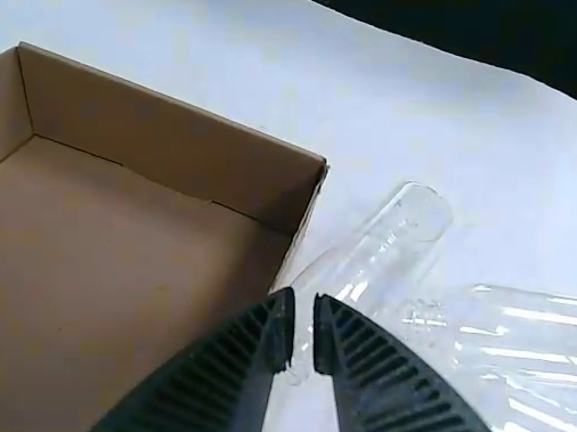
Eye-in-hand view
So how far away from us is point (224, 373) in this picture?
In camera coordinates, point (224, 373) has a depth of 104 millimetres.
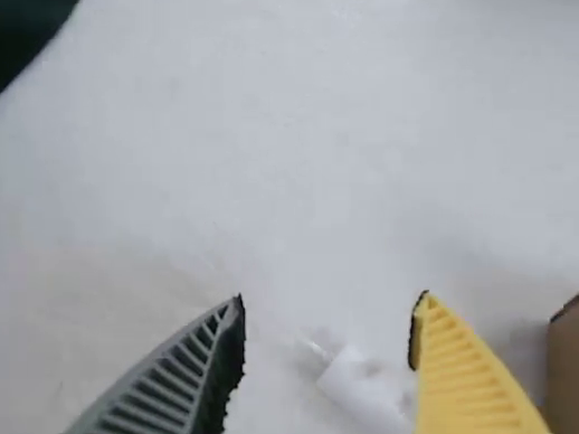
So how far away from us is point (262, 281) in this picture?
In camera coordinates, point (262, 281) has a depth of 244 millimetres.
